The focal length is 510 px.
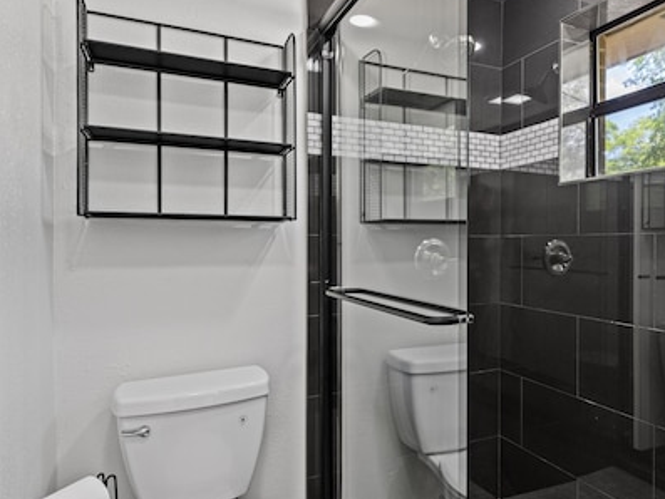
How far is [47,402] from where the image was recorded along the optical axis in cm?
157

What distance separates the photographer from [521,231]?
7.10 feet

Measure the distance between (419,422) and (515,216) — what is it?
48.3 inches

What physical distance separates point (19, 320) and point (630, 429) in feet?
5.94

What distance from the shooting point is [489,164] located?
89.1 inches

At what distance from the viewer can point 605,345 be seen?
1.74 metres

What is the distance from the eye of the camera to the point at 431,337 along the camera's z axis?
1.22 meters

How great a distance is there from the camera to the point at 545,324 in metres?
2.03

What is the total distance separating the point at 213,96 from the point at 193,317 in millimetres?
754

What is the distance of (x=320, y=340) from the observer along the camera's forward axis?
1942mm

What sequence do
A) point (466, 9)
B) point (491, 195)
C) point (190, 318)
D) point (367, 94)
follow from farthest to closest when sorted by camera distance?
point (491, 195) → point (190, 318) → point (367, 94) → point (466, 9)

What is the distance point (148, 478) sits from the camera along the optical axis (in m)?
1.57

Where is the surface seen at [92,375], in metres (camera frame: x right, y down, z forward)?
(-0.74, 0.40, 1.72)

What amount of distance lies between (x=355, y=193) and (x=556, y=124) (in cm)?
95

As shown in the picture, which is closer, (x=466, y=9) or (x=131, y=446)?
(x=466, y=9)

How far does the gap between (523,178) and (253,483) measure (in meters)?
1.61

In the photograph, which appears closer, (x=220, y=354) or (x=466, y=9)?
(x=466, y=9)

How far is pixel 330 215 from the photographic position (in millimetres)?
1850

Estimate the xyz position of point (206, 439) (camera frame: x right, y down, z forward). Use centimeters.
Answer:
(-37, 58, 161)

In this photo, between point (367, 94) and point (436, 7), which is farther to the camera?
point (367, 94)

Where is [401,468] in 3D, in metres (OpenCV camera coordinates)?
(0.19, 0.60, 1.38)

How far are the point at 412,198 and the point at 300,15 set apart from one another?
40.2 inches

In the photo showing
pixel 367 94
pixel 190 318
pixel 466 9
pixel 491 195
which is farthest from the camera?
pixel 491 195
